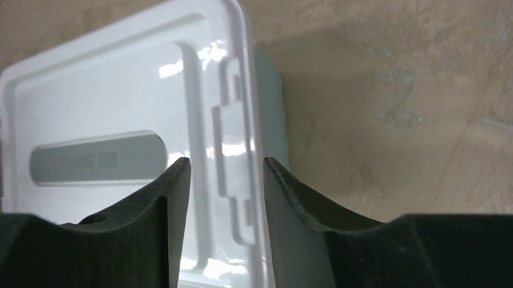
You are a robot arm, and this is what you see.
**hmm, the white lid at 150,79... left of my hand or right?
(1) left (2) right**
(1) left

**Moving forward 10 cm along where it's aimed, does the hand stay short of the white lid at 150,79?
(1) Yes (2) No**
(2) No

